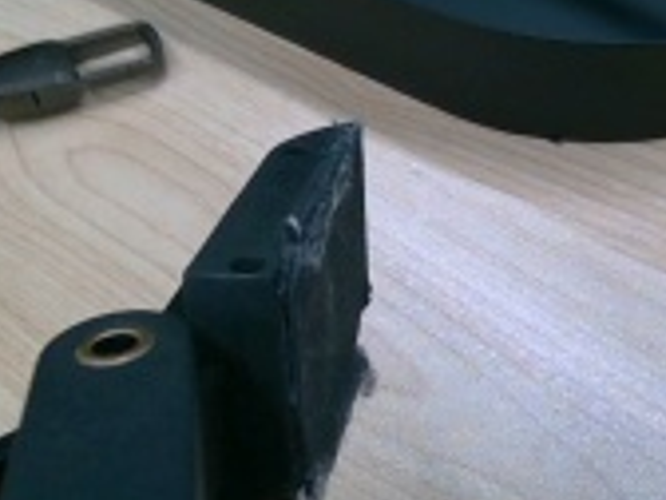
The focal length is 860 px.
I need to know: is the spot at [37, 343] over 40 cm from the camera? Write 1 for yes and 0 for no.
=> 0
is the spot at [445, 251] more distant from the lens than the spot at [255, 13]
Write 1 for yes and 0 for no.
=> 0
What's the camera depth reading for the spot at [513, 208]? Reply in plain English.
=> 18.2 cm.
